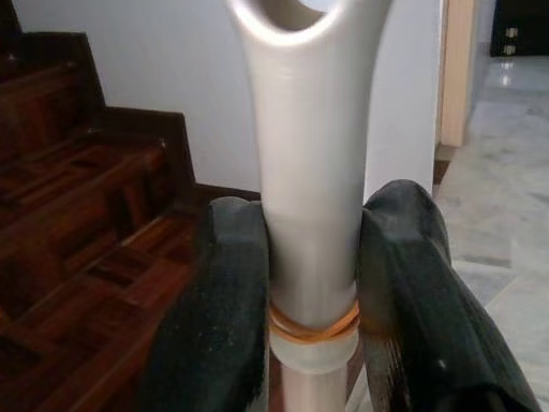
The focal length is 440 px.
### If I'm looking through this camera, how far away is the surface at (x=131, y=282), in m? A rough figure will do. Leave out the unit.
0.84

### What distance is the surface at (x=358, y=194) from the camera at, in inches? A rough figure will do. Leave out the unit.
3

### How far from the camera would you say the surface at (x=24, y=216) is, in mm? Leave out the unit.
815

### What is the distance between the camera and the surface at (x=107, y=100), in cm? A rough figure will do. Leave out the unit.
101

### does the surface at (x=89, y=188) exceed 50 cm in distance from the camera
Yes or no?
yes

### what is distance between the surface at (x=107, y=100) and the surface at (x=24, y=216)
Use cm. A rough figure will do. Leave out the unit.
33

